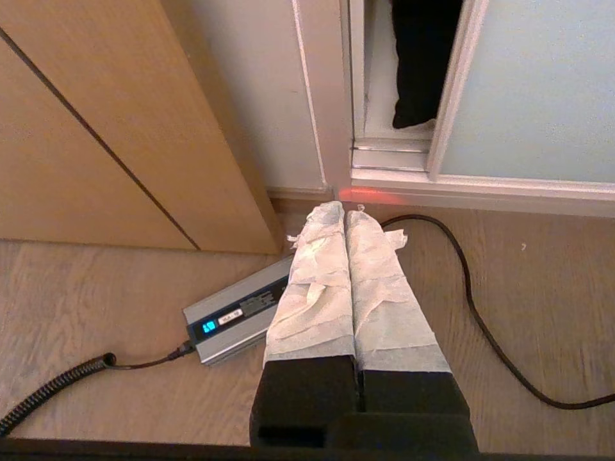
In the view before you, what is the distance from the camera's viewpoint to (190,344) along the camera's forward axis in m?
0.736

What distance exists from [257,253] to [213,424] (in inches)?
12.38

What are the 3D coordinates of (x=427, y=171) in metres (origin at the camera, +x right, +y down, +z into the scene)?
(0.217, -0.107, 0.769)

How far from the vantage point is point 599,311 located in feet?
2.364

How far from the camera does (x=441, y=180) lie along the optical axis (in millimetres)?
782

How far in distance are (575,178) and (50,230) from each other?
970mm

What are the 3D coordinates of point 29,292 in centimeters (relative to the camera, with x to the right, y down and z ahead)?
(-57.5, 12.8, 85.0)

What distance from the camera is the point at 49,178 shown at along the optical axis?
0.609 m

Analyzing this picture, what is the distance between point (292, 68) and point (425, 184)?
368 millimetres

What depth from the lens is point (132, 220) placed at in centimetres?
71.9

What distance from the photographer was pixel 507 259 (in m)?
0.776

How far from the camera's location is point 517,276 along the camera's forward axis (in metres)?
0.761

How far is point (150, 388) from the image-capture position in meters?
0.744

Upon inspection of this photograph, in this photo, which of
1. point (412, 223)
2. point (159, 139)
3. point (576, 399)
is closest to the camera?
point (159, 139)

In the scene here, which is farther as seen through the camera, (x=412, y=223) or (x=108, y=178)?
(x=412, y=223)

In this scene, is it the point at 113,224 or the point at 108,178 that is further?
the point at 113,224

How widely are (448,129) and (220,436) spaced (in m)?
0.621

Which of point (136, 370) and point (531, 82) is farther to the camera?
point (136, 370)

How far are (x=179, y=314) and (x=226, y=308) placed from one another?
4.82 inches

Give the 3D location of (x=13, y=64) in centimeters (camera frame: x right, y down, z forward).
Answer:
(-28.7, -16.2, 40.3)

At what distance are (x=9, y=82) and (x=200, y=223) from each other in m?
0.337

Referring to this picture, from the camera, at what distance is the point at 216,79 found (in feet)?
1.448

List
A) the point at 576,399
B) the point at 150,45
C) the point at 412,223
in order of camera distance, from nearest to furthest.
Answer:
the point at 150,45
the point at 576,399
the point at 412,223
